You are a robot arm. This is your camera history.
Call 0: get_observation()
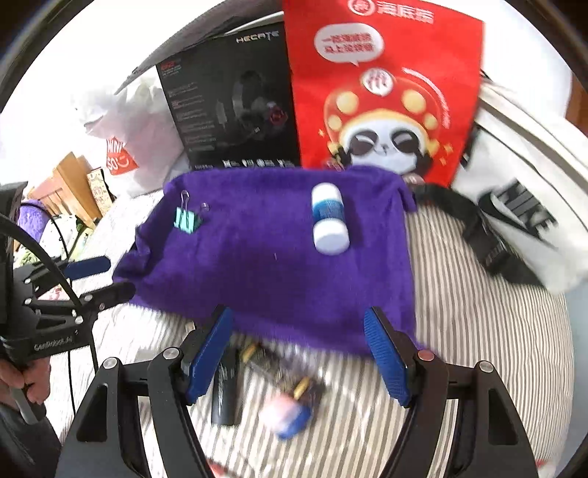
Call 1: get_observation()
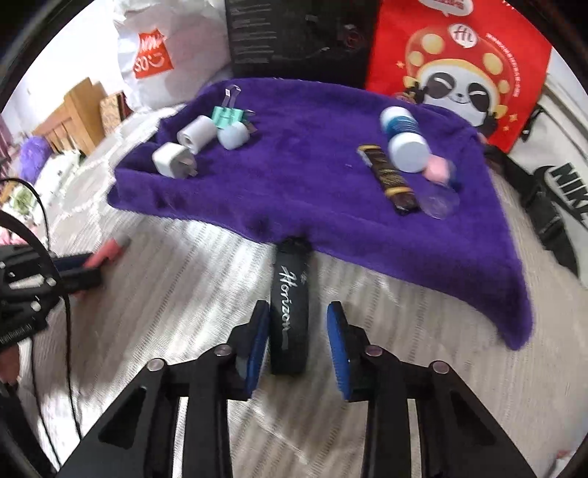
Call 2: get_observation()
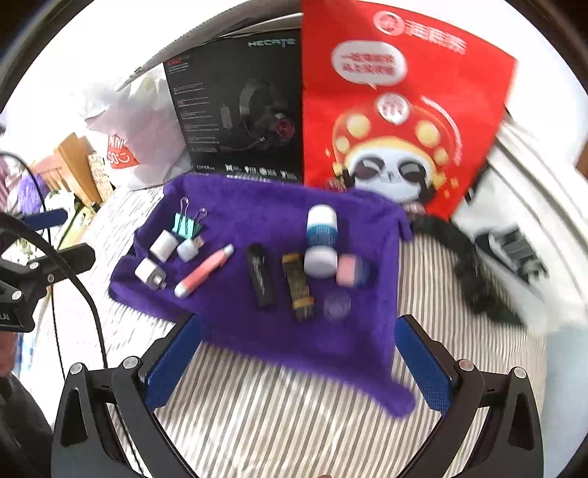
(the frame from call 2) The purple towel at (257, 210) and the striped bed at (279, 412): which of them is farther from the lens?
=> The purple towel is deeper.
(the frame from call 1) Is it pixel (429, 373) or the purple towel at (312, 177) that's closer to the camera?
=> Pixel (429, 373) sits closer.
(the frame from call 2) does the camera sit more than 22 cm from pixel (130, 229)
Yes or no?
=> yes
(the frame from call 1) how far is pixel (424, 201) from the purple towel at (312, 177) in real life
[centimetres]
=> They're about 9.6 cm apart.
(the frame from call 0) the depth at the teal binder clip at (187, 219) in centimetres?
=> Roughly 28.1 cm.
